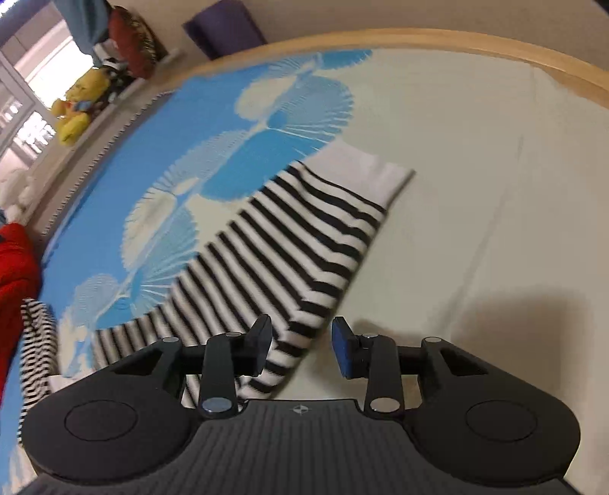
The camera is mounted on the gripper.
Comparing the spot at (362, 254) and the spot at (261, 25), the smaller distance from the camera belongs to the spot at (362, 254).
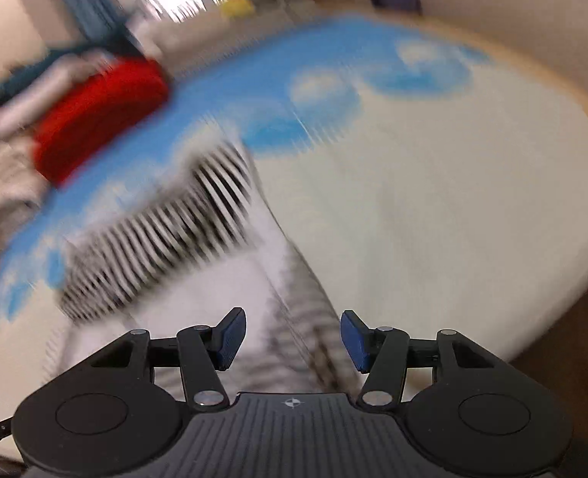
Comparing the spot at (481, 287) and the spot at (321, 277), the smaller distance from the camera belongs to the spot at (481, 287).
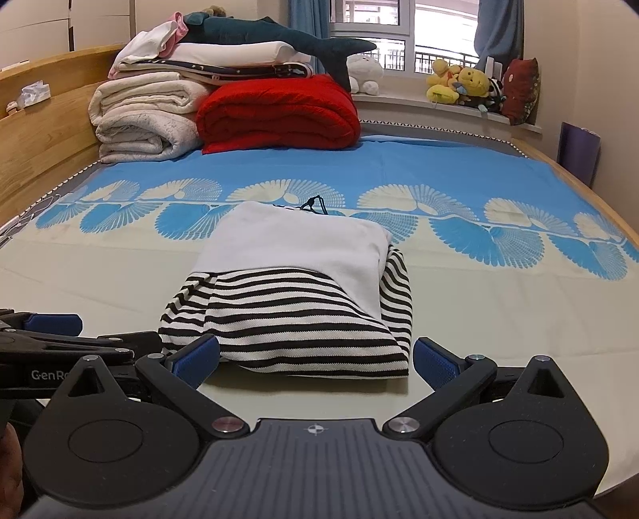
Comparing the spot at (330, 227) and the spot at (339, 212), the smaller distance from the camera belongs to the spot at (330, 227).
